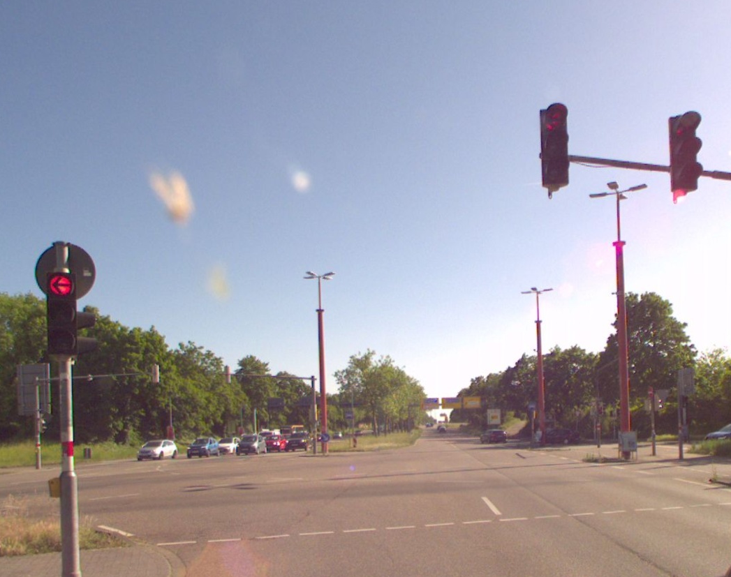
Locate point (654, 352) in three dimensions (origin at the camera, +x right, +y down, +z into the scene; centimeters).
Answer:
(2693, 583, 6145)

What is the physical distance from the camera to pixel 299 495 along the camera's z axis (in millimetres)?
15921

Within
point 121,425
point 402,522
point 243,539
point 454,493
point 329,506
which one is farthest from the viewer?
point 121,425

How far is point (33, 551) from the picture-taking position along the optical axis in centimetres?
907

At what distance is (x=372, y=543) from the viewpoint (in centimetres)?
905

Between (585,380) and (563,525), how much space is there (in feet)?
212

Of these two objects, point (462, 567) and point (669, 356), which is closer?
point (462, 567)

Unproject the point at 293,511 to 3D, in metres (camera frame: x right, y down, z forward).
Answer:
(-1.38, 4.26, 12.66)

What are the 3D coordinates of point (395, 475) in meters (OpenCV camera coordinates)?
(1.06, 6.27, 22.37)

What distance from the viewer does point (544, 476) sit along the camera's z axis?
20221 mm

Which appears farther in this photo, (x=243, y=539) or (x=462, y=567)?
(x=243, y=539)

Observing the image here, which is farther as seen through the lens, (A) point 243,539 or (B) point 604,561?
(A) point 243,539

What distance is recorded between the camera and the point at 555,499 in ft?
45.3

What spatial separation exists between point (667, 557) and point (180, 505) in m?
10.7

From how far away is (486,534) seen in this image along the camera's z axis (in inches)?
373

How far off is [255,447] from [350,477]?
29945mm

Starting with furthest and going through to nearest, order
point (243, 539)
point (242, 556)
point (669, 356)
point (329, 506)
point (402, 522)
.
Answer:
point (669, 356)
point (329, 506)
point (402, 522)
point (243, 539)
point (242, 556)

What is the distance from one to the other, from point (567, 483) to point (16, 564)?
13477 millimetres

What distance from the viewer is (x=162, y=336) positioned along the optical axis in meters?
68.1

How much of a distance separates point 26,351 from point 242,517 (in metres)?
75.7

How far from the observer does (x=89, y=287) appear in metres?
7.35

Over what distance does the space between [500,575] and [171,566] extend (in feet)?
13.0

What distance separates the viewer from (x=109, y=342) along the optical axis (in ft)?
218
